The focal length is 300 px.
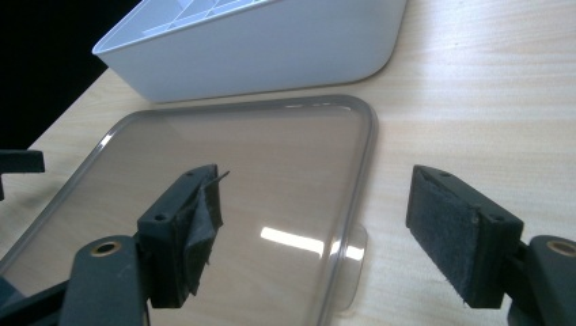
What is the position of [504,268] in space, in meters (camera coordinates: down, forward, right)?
(0.024, 0.067, 0.050)

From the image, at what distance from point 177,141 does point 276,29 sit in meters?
0.145

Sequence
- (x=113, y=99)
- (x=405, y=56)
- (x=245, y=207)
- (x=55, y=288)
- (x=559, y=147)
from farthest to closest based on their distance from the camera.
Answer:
(x=113, y=99), (x=405, y=56), (x=245, y=207), (x=559, y=147), (x=55, y=288)

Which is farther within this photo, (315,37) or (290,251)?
(315,37)

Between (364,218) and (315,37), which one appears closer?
(364,218)

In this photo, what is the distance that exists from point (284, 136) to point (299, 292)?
0.378ft

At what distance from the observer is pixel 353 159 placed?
0.189m

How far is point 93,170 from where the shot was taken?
320 mm

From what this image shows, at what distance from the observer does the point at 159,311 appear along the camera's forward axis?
0.181 meters

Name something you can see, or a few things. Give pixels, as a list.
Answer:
- clear lid [231, 163]

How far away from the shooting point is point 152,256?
6.7 cm

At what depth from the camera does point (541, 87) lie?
0.166m

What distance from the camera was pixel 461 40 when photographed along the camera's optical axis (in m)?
0.211

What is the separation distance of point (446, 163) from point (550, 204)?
0.047 metres

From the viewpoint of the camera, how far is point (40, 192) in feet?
1.122

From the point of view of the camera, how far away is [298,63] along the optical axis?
8.98 inches

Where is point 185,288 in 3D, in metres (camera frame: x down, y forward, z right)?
(0.031, 0.073, -0.025)

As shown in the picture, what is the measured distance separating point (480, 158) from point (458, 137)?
0.68 inches
